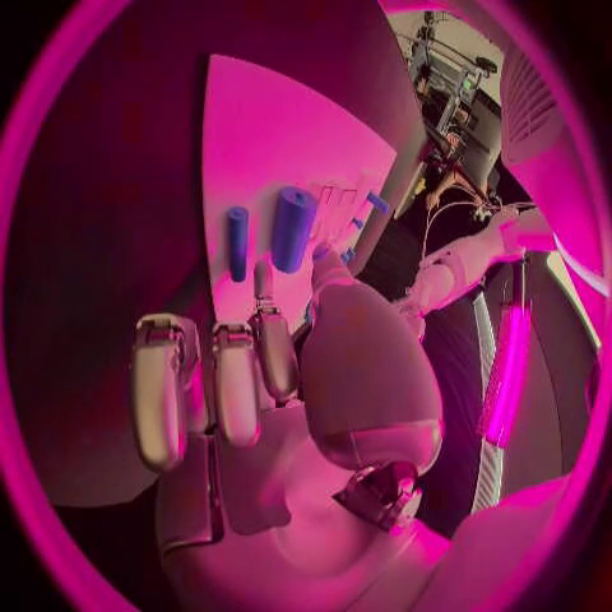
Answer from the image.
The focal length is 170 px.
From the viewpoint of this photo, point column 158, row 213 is 7 centimeters away.
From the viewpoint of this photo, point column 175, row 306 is 11 centimeters away.
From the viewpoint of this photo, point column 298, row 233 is 14 centimeters away.
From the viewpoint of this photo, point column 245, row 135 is 8 centimeters away.
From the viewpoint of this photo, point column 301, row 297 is 33 centimeters away.
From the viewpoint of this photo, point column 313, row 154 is 13 centimeters away.
